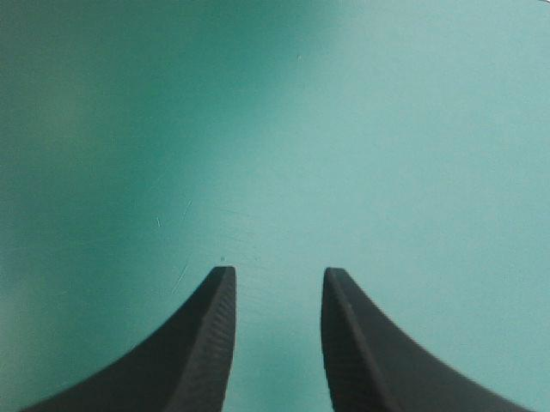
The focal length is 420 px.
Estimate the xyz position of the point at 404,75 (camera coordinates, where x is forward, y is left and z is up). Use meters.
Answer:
(0.472, -0.144, 0.123)

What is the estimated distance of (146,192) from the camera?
42.9 centimetres

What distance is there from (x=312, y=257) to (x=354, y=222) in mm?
54

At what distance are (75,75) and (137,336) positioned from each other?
29.2 cm

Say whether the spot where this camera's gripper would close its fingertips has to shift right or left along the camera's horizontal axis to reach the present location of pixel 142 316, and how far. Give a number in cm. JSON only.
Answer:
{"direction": "left", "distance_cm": 12.1}

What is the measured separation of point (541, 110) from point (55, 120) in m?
0.517

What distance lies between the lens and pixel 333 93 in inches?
18.35

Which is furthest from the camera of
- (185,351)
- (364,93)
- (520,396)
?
(364,93)

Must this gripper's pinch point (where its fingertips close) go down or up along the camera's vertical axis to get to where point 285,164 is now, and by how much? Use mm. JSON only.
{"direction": "up", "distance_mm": 55}

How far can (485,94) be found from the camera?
0.461 meters

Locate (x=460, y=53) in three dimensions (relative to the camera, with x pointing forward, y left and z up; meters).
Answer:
(0.480, -0.208, 0.149)

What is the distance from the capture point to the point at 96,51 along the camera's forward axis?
487mm

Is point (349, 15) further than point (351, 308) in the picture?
Yes

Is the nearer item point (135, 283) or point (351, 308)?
point (351, 308)

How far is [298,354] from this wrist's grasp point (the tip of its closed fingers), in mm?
281

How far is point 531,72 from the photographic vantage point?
0.470m

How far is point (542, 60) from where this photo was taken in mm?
475

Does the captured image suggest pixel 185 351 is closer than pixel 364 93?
Yes

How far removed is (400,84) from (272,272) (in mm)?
248

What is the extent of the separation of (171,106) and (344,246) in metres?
0.237

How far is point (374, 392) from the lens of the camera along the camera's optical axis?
6.7 cm

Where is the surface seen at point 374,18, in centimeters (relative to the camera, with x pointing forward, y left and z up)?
(49.9, -11.7, 19.6)

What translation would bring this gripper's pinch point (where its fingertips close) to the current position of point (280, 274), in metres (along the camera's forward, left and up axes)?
(0.278, -0.005, -0.051)

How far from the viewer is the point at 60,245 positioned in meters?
0.411

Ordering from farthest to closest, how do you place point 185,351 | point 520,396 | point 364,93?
point 364,93 > point 520,396 > point 185,351

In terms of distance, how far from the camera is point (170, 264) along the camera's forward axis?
40.5 cm

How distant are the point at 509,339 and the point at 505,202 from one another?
12.9 centimetres
